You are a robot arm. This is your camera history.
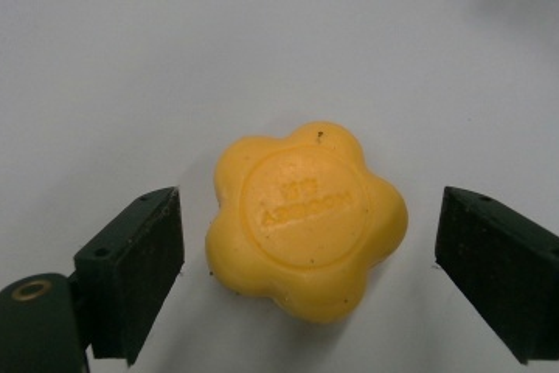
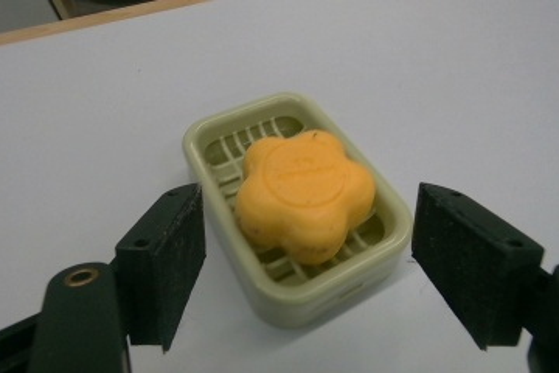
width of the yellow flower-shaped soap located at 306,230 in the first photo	5.9 centimeters.
